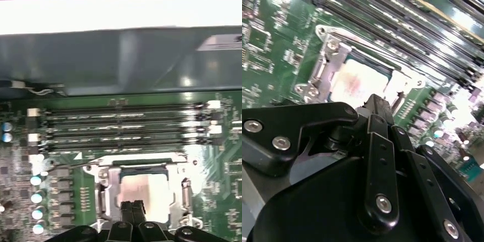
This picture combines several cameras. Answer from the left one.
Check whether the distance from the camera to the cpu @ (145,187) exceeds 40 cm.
nope
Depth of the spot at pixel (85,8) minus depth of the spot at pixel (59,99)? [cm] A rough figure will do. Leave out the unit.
-15
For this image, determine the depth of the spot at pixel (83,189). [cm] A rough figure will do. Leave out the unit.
19
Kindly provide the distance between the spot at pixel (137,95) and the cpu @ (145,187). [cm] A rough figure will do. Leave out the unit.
8
